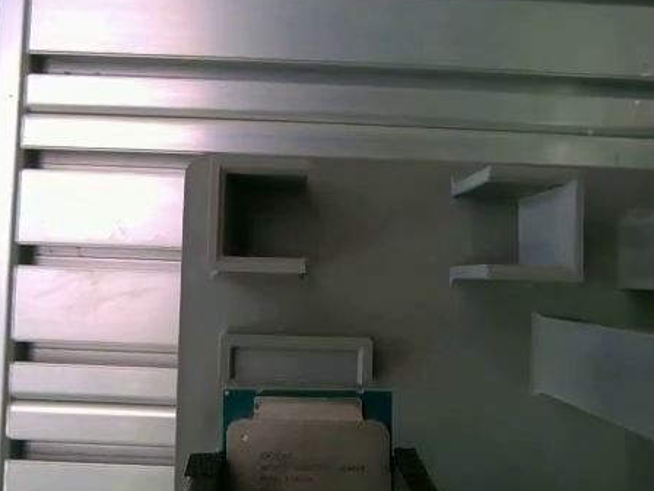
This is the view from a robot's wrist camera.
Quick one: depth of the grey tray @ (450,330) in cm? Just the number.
23.7
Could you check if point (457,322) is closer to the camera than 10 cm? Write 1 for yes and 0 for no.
0
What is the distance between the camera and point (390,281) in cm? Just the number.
23.6
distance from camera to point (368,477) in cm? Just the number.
15.0
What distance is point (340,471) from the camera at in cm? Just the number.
15.0
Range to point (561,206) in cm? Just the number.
20.9
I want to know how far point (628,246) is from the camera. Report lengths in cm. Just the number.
24.2
